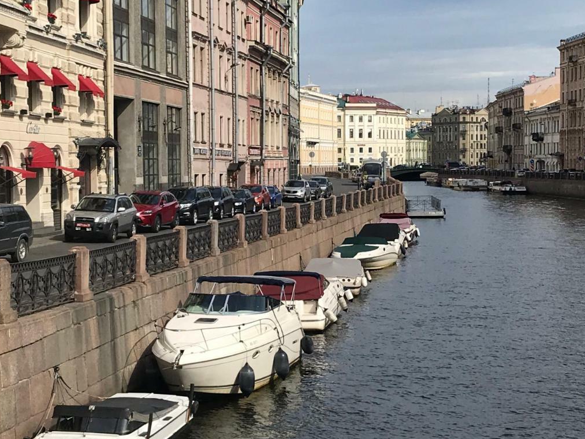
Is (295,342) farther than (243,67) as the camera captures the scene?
No

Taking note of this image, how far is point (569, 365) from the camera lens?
27.9m

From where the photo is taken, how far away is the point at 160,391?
21366 millimetres

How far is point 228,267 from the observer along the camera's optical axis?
29.2 metres

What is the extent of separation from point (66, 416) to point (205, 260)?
10.9 meters

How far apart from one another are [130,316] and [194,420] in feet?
8.52

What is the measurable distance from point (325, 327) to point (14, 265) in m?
16.0

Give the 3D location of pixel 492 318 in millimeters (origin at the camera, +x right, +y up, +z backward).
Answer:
(7079, -3509, -35317)

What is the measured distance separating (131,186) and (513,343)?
74.4ft

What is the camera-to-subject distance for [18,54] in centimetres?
3410

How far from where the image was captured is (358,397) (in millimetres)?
23809

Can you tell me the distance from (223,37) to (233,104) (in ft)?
15.5

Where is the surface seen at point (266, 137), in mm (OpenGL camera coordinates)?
(-2031, 6388, -78207)

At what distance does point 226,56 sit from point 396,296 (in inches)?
1136

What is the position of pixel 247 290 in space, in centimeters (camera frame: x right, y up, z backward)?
(-128, -201, -2842)

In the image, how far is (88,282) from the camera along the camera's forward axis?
1940 centimetres

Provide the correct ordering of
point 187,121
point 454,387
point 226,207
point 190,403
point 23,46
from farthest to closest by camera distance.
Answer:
point 187,121 > point 226,207 > point 23,46 > point 454,387 > point 190,403

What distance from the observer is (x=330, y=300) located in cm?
3275

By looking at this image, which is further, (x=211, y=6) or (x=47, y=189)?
(x=211, y=6)

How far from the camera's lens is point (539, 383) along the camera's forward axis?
25.8 meters

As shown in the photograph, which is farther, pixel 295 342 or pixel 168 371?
pixel 295 342

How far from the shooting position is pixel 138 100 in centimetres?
4762

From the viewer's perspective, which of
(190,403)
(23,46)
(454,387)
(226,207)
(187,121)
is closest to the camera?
(190,403)
